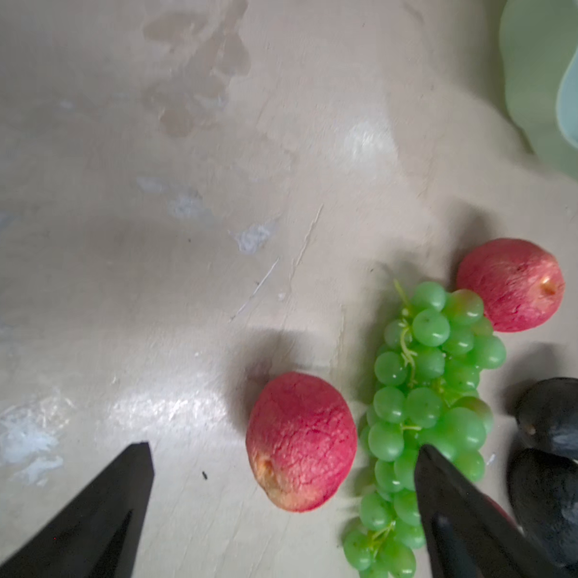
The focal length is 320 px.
the grapes @ 426,381 left-right relation to gripper:
right
the grapes @ 426,381 forward offset from the jaw tips along the gripper's axis (m):
0.076
